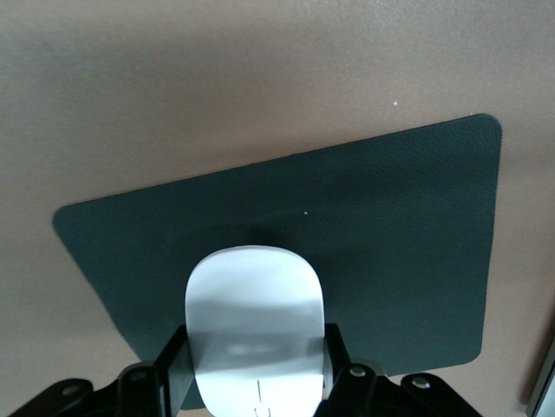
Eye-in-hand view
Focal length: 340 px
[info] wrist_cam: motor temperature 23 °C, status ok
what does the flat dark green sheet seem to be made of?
it looks like leather or a leather-like material.
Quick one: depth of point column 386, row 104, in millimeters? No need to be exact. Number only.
139
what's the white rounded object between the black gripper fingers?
it looks like a computer mouse.
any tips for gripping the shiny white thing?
hold it gently by its sides so the smooth surface doesn't slip or get scratched.
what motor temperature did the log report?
23 °c
